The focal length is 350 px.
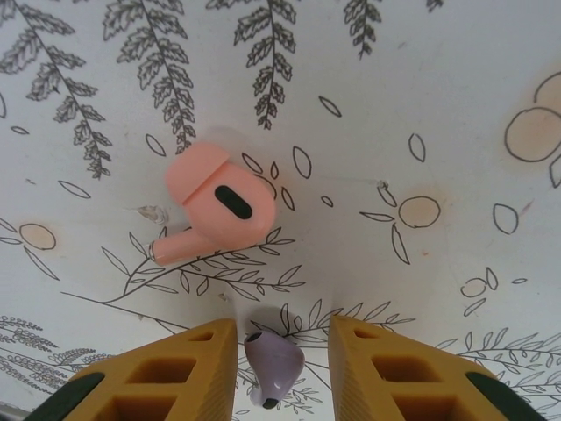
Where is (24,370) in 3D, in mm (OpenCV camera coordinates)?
(-85, 53, 114)

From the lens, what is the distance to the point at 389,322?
0.090m

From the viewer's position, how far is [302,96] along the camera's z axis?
0.062m

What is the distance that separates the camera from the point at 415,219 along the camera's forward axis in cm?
7.3

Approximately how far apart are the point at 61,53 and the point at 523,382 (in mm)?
139

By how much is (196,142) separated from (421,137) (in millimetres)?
43

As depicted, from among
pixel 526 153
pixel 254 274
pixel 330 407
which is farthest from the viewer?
pixel 330 407

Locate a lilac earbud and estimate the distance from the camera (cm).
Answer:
(273, 360), 8.4 cm

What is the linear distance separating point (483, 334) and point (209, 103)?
0.289 feet

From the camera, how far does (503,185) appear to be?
0.068m

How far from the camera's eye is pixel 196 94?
0.206 ft

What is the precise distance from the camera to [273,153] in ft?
0.222

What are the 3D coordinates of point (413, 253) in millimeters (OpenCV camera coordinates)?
(30, 10, 78)

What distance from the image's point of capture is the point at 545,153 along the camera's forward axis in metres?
0.064

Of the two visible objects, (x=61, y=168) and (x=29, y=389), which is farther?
(x=29, y=389)

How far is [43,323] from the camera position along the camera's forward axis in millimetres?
100

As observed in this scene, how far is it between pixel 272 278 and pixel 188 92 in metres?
0.046

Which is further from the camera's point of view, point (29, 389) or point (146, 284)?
point (29, 389)
